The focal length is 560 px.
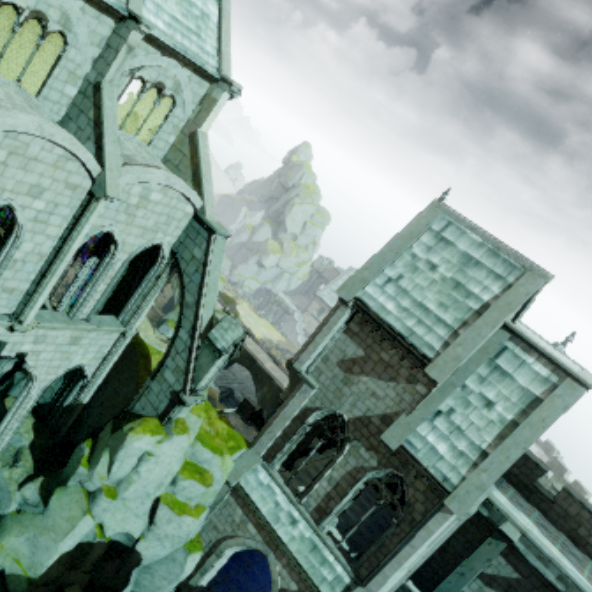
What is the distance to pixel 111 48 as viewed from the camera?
18479 mm

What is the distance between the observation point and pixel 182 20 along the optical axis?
69.9 feet

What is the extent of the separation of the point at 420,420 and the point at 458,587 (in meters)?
7.38

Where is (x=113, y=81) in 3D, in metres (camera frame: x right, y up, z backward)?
(-6.59, 7.77, -18.86)

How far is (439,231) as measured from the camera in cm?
2594

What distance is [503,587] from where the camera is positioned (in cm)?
2572

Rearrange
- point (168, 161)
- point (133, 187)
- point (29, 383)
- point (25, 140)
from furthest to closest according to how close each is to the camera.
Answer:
point (168, 161) → point (29, 383) → point (133, 187) → point (25, 140)

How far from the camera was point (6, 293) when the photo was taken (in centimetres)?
1878

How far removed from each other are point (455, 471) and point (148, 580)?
13593 millimetres

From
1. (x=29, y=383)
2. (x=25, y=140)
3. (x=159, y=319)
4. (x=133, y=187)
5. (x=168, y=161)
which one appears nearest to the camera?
(x=25, y=140)

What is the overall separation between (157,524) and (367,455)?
9.05 meters

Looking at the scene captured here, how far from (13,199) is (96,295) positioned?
6.65 m

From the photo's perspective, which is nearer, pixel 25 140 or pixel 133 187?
pixel 25 140

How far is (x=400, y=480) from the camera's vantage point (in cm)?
2455

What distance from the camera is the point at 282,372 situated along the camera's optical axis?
193ft

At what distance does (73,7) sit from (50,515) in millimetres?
19380

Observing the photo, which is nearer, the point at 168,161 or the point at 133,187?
the point at 133,187

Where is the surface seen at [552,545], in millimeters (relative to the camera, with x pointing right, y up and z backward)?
(9834, -9683, -26055)

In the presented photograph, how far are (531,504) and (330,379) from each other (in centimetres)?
1075

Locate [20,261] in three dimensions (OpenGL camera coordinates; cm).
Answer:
(-960, 119, -1826)

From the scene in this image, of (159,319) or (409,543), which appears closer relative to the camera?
(409,543)

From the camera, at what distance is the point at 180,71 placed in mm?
21962

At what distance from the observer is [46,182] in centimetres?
1686
